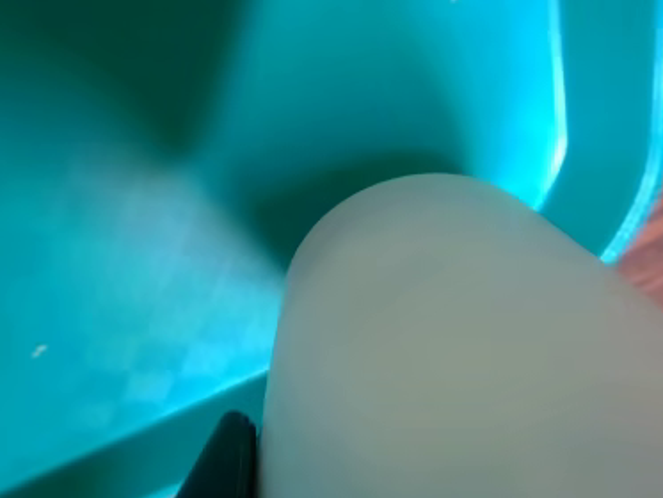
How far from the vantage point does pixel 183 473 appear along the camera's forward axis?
5.97 inches

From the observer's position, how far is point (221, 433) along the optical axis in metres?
0.083

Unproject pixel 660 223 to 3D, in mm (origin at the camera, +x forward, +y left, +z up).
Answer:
(172, -91, 7)

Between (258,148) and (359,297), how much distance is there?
42 mm

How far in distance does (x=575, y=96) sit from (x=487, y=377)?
86mm

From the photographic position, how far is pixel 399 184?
0.121m

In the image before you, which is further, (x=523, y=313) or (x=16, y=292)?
(x=16, y=292)

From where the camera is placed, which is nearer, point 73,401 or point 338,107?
point 338,107

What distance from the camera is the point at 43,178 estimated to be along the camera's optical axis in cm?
10.2

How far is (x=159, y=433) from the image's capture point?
0.154m

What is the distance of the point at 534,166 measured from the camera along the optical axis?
5.43 inches

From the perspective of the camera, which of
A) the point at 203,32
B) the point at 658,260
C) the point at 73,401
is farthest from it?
the point at 658,260

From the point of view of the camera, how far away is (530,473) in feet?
0.174

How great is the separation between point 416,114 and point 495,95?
17 millimetres

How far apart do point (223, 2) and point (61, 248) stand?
5.8 cm

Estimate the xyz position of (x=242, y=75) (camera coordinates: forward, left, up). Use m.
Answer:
(0.103, 0.016, 0.031)

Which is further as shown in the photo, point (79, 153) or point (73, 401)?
point (73, 401)

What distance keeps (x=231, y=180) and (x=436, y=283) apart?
0.172 ft

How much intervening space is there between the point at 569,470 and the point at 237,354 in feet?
0.346

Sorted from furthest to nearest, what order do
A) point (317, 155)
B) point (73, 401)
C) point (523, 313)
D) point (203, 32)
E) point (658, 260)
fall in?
point (658, 260), point (73, 401), point (317, 155), point (203, 32), point (523, 313)

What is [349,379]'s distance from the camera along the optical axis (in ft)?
0.238

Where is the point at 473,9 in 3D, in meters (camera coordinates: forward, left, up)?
(0.110, -0.026, 0.044)

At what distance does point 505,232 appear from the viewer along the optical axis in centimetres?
8.8
